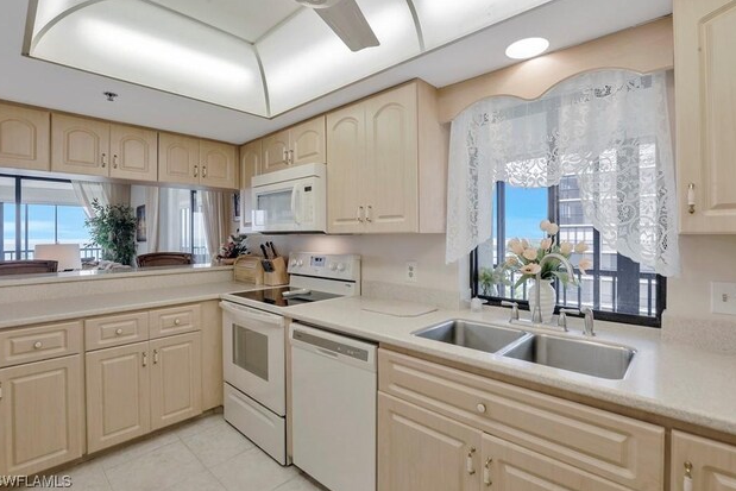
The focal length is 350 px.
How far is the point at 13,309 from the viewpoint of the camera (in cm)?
199

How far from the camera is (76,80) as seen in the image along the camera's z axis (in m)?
1.84

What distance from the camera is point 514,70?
1689mm

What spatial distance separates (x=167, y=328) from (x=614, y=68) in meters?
2.75

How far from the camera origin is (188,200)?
6.05 m

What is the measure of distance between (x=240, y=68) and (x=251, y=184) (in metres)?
0.93

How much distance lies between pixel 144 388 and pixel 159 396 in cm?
12

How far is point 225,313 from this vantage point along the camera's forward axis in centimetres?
244

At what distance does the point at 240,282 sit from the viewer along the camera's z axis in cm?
308

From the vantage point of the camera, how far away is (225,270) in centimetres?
321

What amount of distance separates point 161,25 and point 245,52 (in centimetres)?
48

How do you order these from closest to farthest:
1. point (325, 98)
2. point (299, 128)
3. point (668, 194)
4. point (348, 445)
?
1. point (668, 194)
2. point (348, 445)
3. point (325, 98)
4. point (299, 128)

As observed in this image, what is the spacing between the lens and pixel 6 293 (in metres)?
2.15

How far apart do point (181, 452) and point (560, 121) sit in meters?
2.74

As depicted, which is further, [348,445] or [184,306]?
[184,306]

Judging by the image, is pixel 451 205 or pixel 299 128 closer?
pixel 451 205

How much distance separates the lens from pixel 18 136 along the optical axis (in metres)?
2.12

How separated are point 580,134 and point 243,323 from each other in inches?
83.4

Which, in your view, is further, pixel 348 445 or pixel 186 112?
pixel 186 112

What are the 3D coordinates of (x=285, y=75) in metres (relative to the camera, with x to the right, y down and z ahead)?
(-0.53, -1.10, 2.25)

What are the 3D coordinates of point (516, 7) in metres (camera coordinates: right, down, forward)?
(0.57, -0.91, 1.33)

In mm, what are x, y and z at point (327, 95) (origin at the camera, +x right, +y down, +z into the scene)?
(-239, -886, 2064)

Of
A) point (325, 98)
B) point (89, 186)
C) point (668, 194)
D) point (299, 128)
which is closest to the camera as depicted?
point (668, 194)
